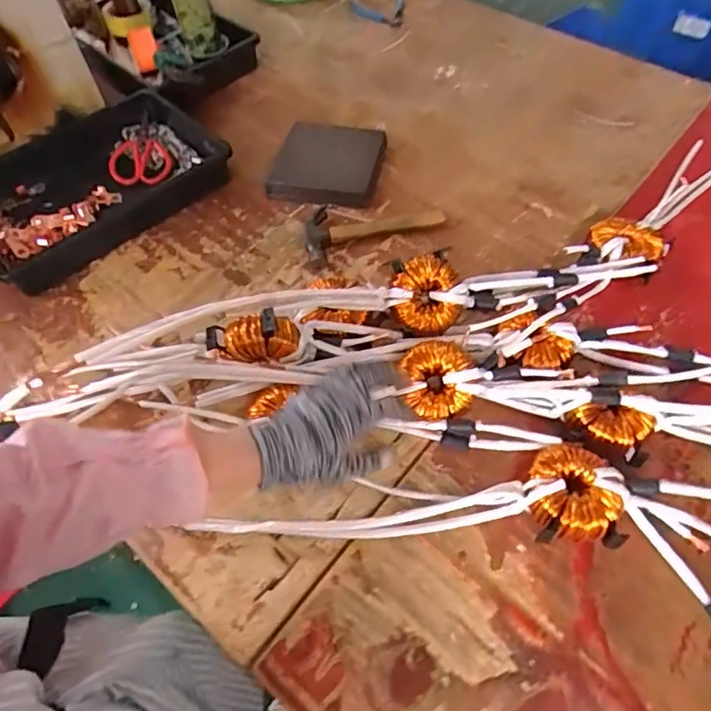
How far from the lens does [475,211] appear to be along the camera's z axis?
0.77 metres

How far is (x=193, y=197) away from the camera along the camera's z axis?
2.624 feet

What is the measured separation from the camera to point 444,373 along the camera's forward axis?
1.864ft

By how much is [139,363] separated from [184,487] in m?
0.28

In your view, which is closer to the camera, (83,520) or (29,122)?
(83,520)

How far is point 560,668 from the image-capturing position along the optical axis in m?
0.48

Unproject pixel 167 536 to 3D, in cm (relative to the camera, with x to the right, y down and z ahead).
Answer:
(-19.6, 18.8, 55.2)

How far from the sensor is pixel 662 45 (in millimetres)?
1385

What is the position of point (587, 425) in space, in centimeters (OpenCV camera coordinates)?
(25.0, 7.5, 55.4)

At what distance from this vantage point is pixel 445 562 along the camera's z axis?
0.53m

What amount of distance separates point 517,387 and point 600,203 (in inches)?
15.05

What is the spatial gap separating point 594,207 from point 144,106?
73.6 cm

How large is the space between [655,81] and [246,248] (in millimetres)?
767

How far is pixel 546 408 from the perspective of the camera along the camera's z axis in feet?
1.94

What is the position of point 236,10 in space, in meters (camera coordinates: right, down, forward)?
(-0.243, -0.708, 1.068)

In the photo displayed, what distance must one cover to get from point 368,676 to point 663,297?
582 millimetres

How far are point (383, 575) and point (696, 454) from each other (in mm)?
376

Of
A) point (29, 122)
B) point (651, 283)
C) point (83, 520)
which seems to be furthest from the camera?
point (29, 122)

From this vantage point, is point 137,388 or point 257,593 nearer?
point 257,593

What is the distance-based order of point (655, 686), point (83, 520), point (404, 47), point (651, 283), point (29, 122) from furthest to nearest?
point (404, 47)
point (29, 122)
point (651, 283)
point (655, 686)
point (83, 520)

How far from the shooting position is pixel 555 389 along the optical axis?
1.879 feet

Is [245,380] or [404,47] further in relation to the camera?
[404,47]

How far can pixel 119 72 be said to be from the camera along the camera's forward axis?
3.166 ft
